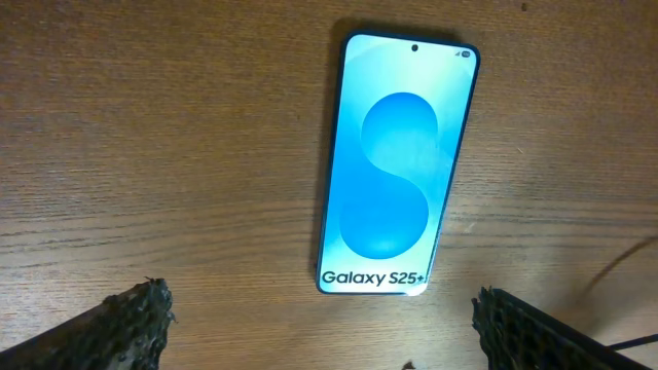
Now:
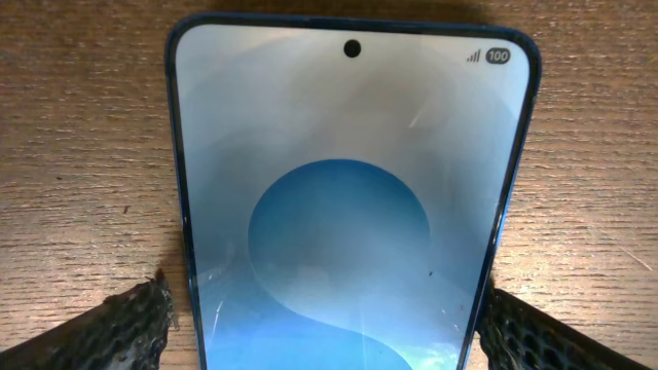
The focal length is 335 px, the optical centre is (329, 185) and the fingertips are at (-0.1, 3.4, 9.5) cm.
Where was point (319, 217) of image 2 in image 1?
[394, 117]
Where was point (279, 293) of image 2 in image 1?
[369, 154]
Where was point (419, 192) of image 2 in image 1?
[434, 108]
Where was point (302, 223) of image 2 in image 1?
[387, 120]
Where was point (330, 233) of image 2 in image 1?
[397, 125]
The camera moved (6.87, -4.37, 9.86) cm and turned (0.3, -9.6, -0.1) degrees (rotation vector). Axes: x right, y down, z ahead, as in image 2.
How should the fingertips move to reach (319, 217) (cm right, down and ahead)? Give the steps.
Same point in image 1: (394, 117)
Lens distortion: small
Without the rotation = (394, 117) rotated by (-0.3, 9.6, 0.1) degrees = (455, 116)
Parallax in x = 455 - 319 = 136 px
Pixels from centre = 455 - 329 = 126 px
Depth = (focal length * move right - pixels from centre * move ahead) / parallax = (335 * 6.87 - 126 * 9.86) / 136 = (2301.45 - 1242.36) / 136 = 1059.09 / 136 = 7.8 cm
Right of the camera = (x - centre x) * depth / focal length = (319 - 329) * 7.8 / 335 = -0.2 cm
Down from the camera = (y - centre y) * depth / focal length = (217 - 185) * 7.8 / 335 = 0.7 cm
From the fingertips = (right, down, depth) - fingertips = (-0.2, 0.7, 7.8) - (-0.1, 3.4, 9.5) = (-0.1, -2.7, -1.7) cm
Between the fingers? no
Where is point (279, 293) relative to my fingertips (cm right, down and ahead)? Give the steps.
Same point in image 1: (369, 154)
Lens distortion: small
Without the rotation = (369, 154) rotated by (-0.3, 9.6, 0.1) degrees = (428, 155)
Parallax in x = 428 - 279 = 149 px
Pixels from centre = 428 - 329 = 99 px
Depth = (focal length * move right - pixels from centre * move ahead) / parallax = (335 * 6.87 - 99 * 9.86) / 149 = (2301.45 - 976.14) / 149 = 1325.31 / 149 = 8.9 cm
Right of the camera = (x - centre x) * depth / focal length = (279 - 329) * 8.9 / 335 = -1.3 cm
Down from the camera = (y - centre y) * depth / focal length = (293 - 185) * 8.9 / 335 = 2.9 cm
From the fingertips = (right, down, depth) - fingertips = (-1.3, 2.9, 8.9) - (-0.1, 3.4, 9.5) = (-1.2, -0.5, -0.6) cm
Between the fingers? yes
